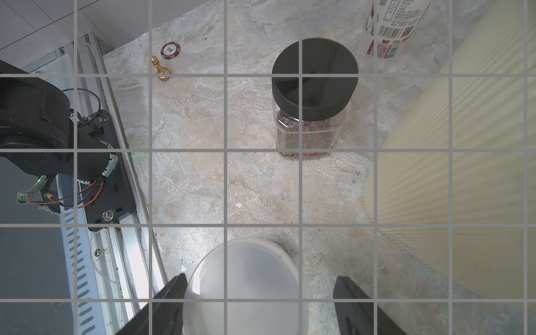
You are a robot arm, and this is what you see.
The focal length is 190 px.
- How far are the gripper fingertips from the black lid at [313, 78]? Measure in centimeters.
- 18.3cm
